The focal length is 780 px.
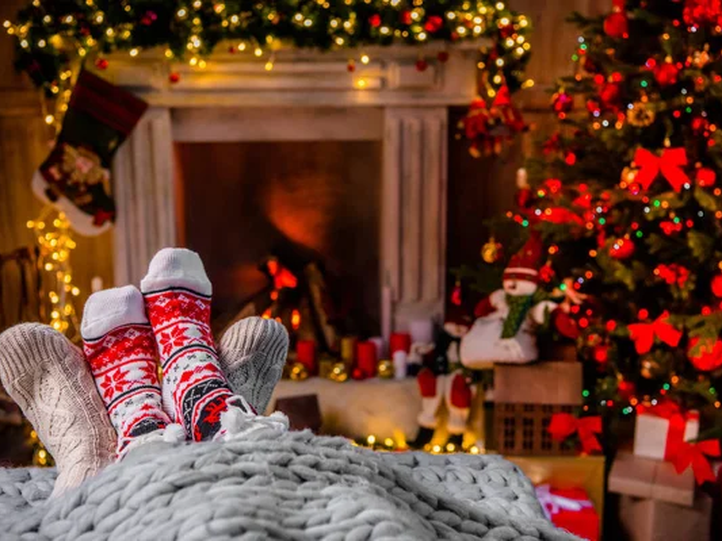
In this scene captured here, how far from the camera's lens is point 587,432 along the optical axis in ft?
8.13

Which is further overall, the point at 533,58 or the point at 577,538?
the point at 533,58

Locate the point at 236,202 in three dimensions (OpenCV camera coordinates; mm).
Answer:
(-513, -281, 3218)

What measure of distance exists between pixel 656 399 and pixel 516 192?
908 millimetres

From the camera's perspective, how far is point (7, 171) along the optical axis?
3.11 meters

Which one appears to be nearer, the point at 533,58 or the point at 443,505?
the point at 443,505

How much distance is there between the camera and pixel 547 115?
3.12 meters

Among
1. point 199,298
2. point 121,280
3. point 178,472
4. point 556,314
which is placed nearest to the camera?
point 178,472

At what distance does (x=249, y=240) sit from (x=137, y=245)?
46cm

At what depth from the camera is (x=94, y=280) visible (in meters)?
2.89

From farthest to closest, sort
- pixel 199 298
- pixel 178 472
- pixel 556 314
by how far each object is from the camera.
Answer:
pixel 556 314 > pixel 199 298 > pixel 178 472

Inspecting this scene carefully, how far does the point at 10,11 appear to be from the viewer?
9.94 feet

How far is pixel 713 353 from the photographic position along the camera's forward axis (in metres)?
2.27

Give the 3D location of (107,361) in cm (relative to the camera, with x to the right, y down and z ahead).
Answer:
(-40, 14, 124)

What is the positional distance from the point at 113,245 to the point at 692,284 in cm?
212

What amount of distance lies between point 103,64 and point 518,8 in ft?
5.18

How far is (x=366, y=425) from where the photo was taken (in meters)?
2.96

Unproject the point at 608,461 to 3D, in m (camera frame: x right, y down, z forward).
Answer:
(0.82, 0.63, 2.57)

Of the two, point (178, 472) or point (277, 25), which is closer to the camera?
point (178, 472)

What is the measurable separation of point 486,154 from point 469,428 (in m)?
1.03

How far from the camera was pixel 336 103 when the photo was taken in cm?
293

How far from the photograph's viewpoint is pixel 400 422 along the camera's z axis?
2.95 m

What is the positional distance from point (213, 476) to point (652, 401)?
6.60 feet
